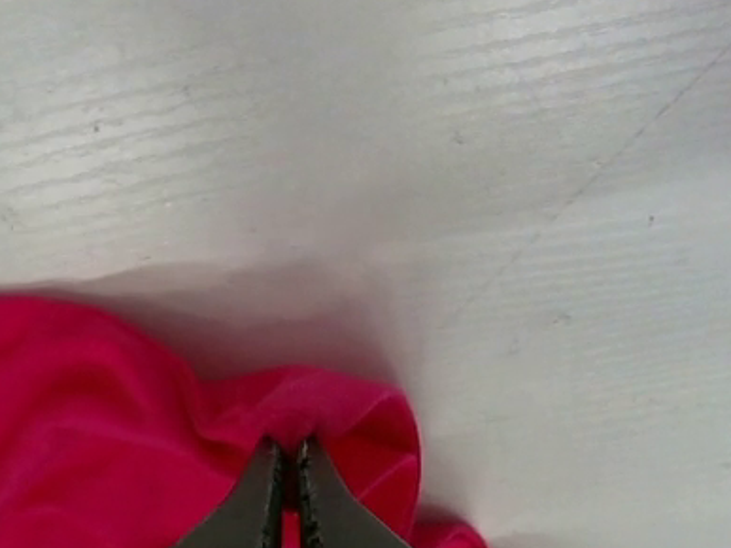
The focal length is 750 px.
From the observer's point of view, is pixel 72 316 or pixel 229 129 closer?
pixel 229 129

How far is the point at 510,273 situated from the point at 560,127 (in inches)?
1.43

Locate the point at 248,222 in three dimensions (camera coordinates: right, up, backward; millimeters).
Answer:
(-27, 12, -170)

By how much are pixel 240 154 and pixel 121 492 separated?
0.357ft

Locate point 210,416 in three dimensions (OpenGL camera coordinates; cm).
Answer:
(-4.0, -3.7, -18.8)

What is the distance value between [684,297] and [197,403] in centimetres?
12.3

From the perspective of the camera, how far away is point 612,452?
214mm

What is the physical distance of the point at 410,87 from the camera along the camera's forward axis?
154 mm

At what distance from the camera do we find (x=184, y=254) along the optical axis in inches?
6.88

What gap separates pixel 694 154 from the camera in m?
0.16

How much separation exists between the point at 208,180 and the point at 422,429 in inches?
3.67

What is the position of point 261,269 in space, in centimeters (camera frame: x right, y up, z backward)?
(-2.5, 0.1, -17.7)

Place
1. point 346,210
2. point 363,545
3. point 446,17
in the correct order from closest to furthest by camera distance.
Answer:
point 363,545, point 446,17, point 346,210

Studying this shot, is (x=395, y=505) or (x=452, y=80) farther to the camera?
(x=395, y=505)

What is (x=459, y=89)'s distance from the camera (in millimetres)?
154

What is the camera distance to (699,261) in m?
0.18

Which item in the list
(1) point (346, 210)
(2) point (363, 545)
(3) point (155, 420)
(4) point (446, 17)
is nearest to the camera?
(2) point (363, 545)

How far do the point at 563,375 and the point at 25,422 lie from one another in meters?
0.15

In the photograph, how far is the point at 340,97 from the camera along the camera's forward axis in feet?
0.51

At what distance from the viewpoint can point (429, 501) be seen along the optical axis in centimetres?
22.6

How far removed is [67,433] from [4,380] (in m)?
0.02

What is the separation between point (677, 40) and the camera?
0.490 feet

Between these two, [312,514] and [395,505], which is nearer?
[312,514]
